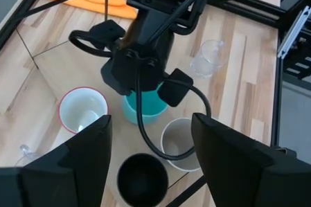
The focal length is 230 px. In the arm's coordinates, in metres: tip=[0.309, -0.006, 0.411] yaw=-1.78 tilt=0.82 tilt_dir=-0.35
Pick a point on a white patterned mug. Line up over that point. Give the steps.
White patterned mug: pixel (82, 110)
Spot straight below the gripper: (106, 179)
Error right in the picture ≈ -0.058 m
Error up in the picture ≈ 0.124 m
Picture right, in the arm's axes = (cos(yaw), sin(yaw)) = (cos(-1.78), sin(-1.78)) = (-0.208, -0.978)
Picture up, in the arm's axes = (-sin(yaw), cos(yaw)) = (0.978, -0.208)
Move = error right * picture right + error up * picture up = -0.058 * (-0.208, -0.978) + 0.124 * (0.978, -0.208) = (0.133, 0.031) m
Goal = tip + move = (0.309, -0.006) + (0.133, 0.031) = (0.442, 0.025) m
Length of the move = sqrt(0.133^2 + 0.031^2) = 0.137 m
Lined up already (within 0.02 m)? 0.137 >= 0.02, so no
